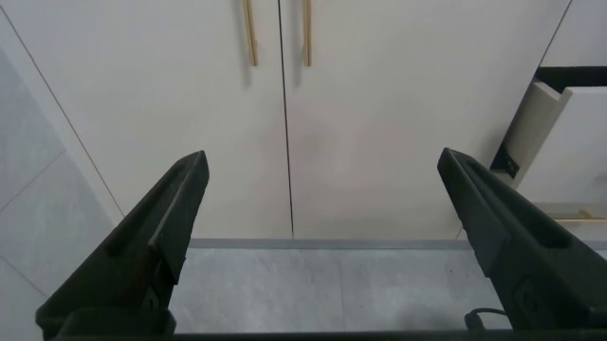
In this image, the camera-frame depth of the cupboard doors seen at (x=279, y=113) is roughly 0.569 m.
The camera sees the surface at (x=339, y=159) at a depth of 0.642 m.
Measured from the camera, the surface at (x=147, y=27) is 0.466 m away.
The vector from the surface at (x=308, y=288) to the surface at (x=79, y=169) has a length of 0.611 m.
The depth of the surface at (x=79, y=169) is 0.644 m.
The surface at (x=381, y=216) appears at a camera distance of 0.755 m.
